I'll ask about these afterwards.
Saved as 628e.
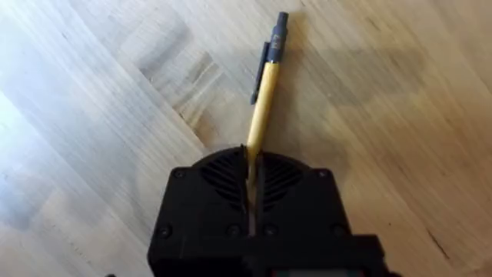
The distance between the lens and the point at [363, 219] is 21.8 centimeters.
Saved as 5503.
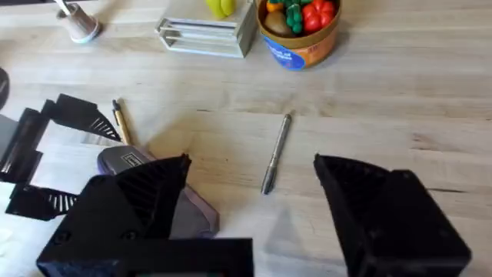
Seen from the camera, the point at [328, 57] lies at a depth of 51.9 centimeters.
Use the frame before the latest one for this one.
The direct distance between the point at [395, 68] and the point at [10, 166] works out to 29.7 centimeters.
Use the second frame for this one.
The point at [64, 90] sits 65.1 centimeters from the camera.
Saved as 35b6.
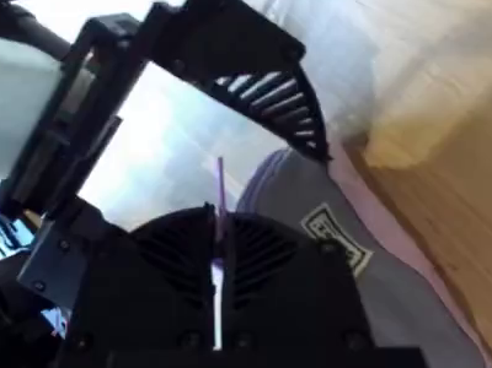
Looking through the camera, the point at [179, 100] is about 33.6 centimeters away.
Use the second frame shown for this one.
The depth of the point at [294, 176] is 44.7 centimeters.
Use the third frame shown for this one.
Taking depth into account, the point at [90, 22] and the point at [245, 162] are 16.6 centimeters apart.
